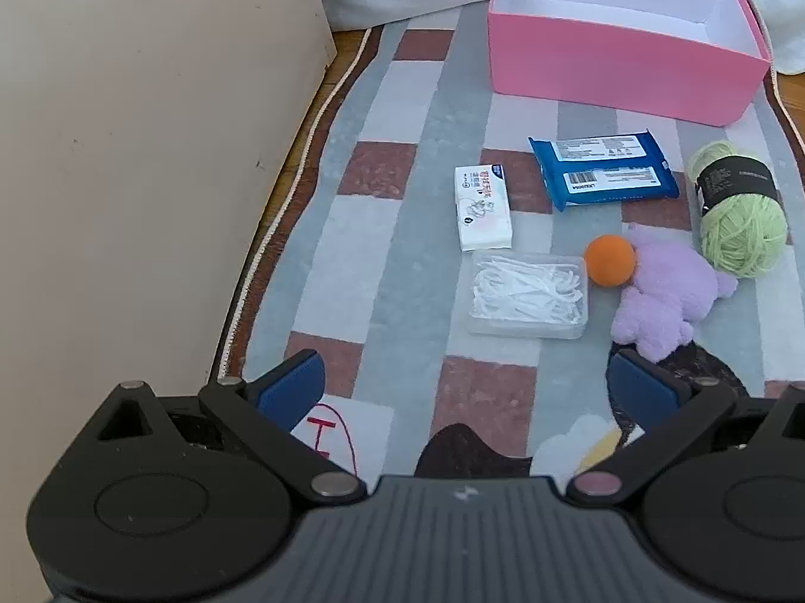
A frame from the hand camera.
Query: The white tissue pack seen at (484,219): how wide?
Result: About 4.3 centimetres
Query: Please report the distance between the lens and the purple plush toy.
Result: About 32.6 centimetres
Query: Distance of the blue wipes pack seen at (590,170) from the lens?
Result: About 38.1 centimetres
Query: How much distance lies between the green yarn ball seen at (744,233) and the pink box seen at (647,51), point to point?
Result: About 19.1 centimetres
